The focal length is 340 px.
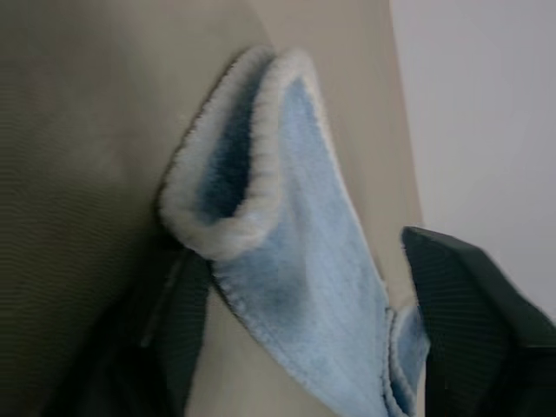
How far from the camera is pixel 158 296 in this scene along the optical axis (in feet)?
0.208

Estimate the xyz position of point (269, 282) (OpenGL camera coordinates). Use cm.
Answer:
(-0.3, -2.2, -10.5)

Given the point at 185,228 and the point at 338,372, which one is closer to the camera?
the point at 185,228

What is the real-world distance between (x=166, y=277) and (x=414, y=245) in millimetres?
67

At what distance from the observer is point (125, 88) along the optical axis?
77mm

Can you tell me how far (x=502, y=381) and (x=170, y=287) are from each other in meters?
0.064

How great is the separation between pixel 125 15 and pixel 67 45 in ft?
0.057

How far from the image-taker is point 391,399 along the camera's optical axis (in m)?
0.243

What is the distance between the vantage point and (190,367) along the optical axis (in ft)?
0.247

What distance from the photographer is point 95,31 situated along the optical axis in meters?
0.072

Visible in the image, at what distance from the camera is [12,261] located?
0.060 m

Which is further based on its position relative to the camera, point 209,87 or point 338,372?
point 338,372

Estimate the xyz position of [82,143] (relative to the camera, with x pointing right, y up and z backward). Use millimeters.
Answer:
(-40, 14, -69)

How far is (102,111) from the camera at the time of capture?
7.3 cm

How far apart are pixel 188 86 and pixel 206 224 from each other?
0.133 feet

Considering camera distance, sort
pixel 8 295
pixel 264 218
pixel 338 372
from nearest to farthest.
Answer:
pixel 8 295 < pixel 264 218 < pixel 338 372

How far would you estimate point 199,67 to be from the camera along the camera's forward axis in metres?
0.098

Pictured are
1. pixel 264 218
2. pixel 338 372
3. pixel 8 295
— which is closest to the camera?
pixel 8 295

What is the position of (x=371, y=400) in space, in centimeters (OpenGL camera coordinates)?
(5.8, -11.9, -21.2)

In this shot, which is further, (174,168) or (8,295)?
(174,168)

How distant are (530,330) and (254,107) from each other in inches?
3.42

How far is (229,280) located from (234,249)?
16 millimetres

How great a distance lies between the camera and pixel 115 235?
2.93 inches
